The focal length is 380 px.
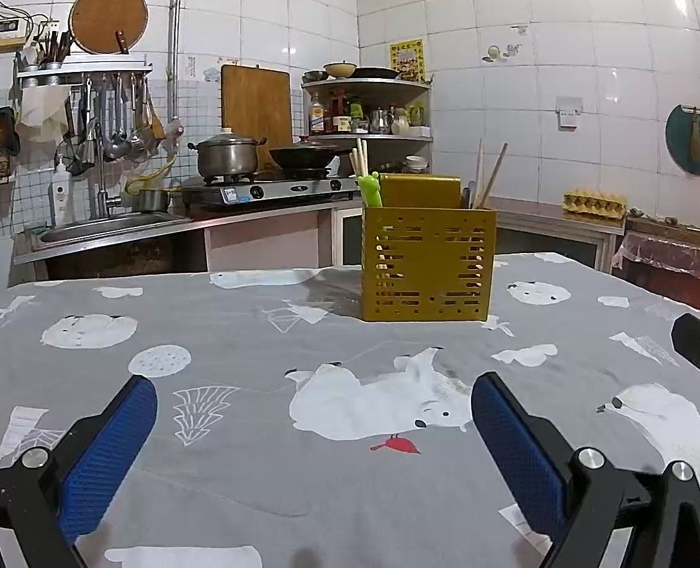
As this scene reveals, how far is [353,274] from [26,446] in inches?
18.75

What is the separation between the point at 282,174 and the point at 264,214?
611 mm

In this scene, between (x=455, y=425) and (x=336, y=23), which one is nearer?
(x=455, y=425)

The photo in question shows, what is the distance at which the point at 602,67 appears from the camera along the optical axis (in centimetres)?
137.2

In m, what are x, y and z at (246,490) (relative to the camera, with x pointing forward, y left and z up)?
(0.195, 0.058, -0.121)

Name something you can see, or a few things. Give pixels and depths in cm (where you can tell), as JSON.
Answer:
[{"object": "yellow slotted utensil holder", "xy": [427, 264], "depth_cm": 42.5}, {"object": "sink", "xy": [107, 227]}, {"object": "pot", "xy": [228, 155], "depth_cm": 136.5}]

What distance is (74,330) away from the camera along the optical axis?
357 mm

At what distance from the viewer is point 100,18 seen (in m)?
1.066

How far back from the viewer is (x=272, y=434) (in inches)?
9.72

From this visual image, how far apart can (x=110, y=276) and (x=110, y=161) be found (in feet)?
1.861

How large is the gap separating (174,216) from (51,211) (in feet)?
1.909

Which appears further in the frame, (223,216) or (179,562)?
(223,216)

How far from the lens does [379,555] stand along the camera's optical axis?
6.17 inches

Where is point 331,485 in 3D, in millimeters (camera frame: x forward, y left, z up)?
(205, 9, -119)

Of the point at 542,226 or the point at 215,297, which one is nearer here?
the point at 215,297

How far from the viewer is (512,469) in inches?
3.24

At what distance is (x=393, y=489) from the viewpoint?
0.203 meters

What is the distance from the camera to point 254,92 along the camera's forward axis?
5.773 feet
